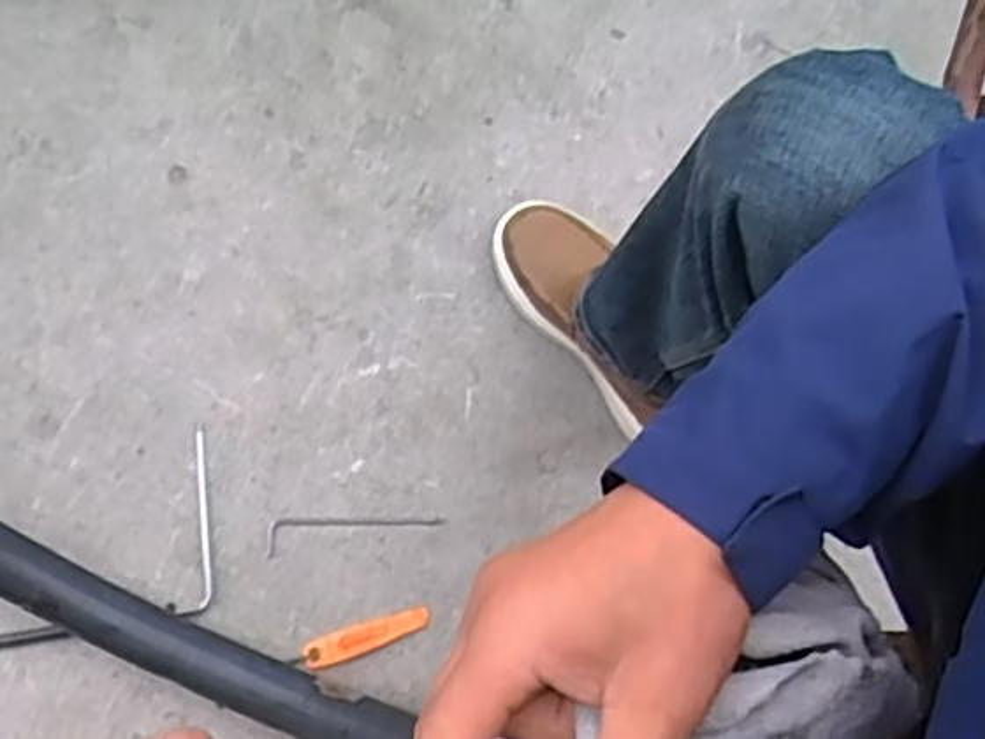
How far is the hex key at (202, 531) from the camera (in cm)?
92.8
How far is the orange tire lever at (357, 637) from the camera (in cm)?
89.5
